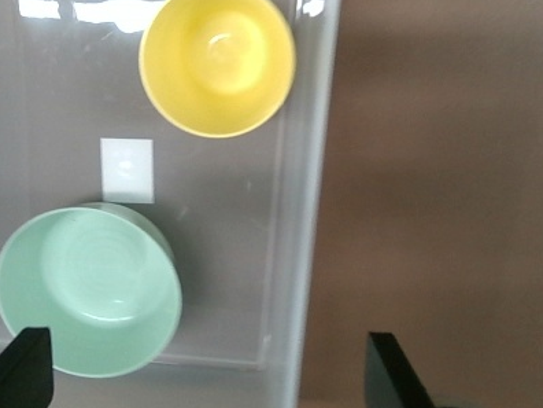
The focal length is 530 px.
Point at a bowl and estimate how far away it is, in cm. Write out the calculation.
Location: (87, 293)
Edges: (77, 207), (98, 376)
Size in pixels = sqrt((98 - 77)**2 + (376 - 207)**2) = 170 px
Real size ~ 11.4 cm
Distance = focal length * real size / size in pixels = 530 * 11.4 / 170 = 35.5 cm
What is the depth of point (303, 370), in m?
0.400
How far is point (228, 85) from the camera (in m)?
0.347
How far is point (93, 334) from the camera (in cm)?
38.6
